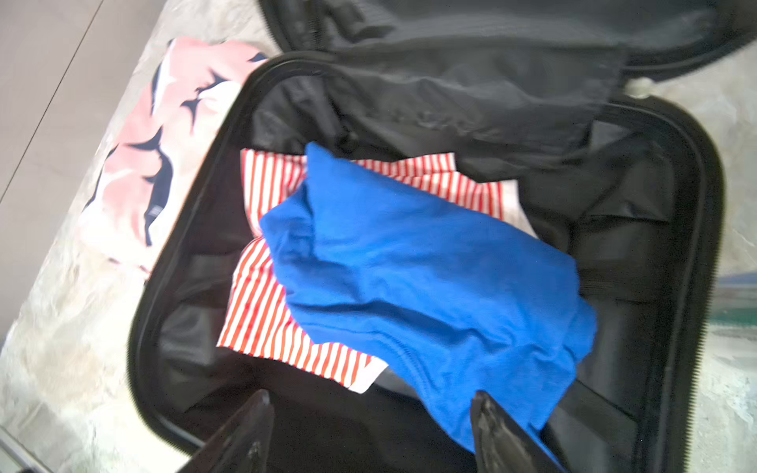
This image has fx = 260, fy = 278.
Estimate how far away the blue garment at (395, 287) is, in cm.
20.9
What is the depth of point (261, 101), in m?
0.271
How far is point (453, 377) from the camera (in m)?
0.207
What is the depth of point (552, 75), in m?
0.194
